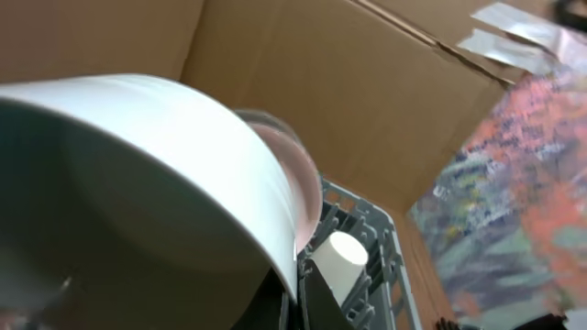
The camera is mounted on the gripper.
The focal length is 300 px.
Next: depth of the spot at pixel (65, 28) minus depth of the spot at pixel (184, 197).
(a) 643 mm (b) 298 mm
(b) 298 mm
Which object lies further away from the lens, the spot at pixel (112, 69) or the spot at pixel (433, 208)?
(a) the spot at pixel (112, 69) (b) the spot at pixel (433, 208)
(b) the spot at pixel (433, 208)
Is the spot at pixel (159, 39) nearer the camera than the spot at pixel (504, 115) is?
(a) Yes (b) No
(a) Yes
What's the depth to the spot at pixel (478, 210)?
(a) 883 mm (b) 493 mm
(a) 883 mm
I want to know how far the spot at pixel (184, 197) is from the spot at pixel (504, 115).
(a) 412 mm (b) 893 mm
(b) 893 mm
